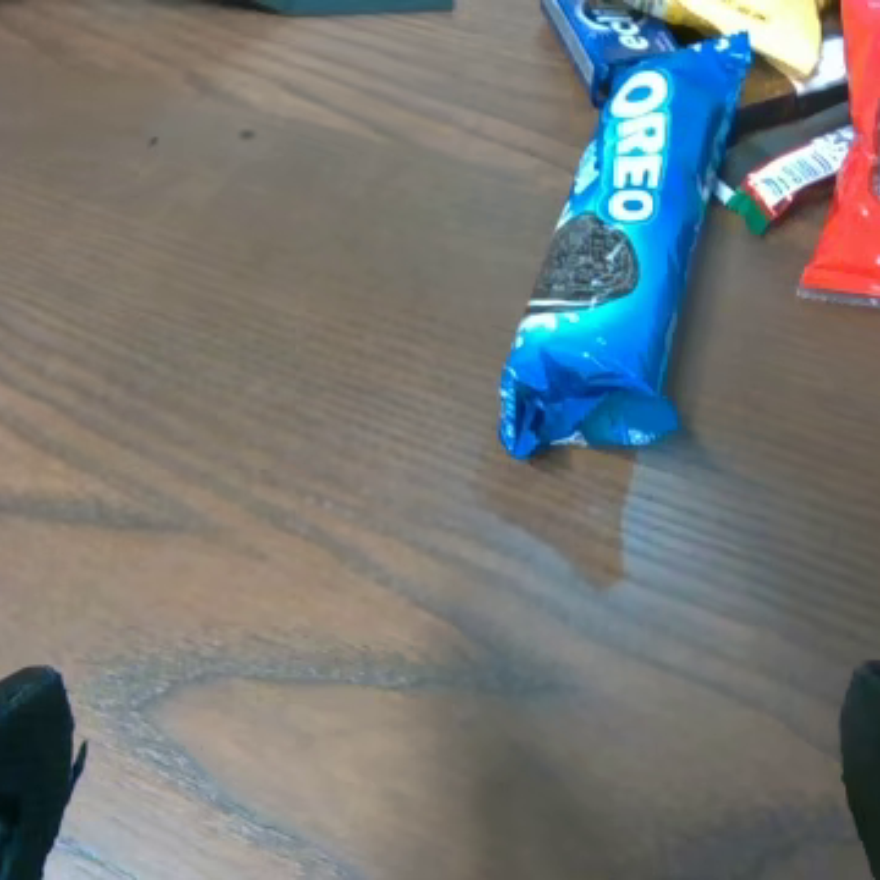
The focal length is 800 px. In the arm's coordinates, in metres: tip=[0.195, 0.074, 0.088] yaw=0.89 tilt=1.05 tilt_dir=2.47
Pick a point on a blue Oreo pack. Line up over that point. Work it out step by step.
Blue Oreo pack: at (590, 345)
Going straight down, the gripper lands at: (452, 854)
Gap right in the image ~ 0.035 m
Gap up in the image ~ 0.111 m
Image right, in the arm's axes = (cos(yaw), sin(yaw)) = (cos(0.89), sin(0.89)) = (0.629, 0.777)
Image up, in the arm's axes = (-sin(yaw), cos(yaw)) = (-0.777, 0.629)
Move = gap right * image right + gap up * image up = 0.035 * (0.629, 0.777) + 0.111 * (-0.777, 0.629) = (-0.064, 0.097) m
Target = tip + move = (0.195, 0.074) + (-0.064, 0.097) = (0.131, 0.171) m
Length of the move = sqrt((-0.064)**2 + 0.097**2) = 0.116 m
Lined up before moving (within 0.02 m)? 0.116 >= 0.02, so no
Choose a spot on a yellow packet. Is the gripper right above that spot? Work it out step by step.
Yellow packet: at (790, 50)
Going straight down, the gripper lands at: (452, 854)
Gap right in the image ~ 0.127 m
Gap up in the image ~ 0.265 m
Image right, in the arm's axes = (cos(yaw), sin(yaw)) = (cos(0.89), sin(0.89)) = (0.629, 0.777)
Image up, in the arm's axes = (-sin(yaw), cos(yaw)) = (-0.777, 0.629)
Move = gap right * image right + gap up * image up = 0.127 * (0.629, 0.777) + 0.265 * (-0.777, 0.629) = (-0.126, 0.265) m
Target = tip + move = (0.195, 0.074) + (-0.126, 0.265) = (0.069, 0.339) m
Length of the move = sqrt((-0.126)**2 + 0.265**2) = 0.293 m
Lined up (within 0.02 m)? 0.293 >= 0.02, so no
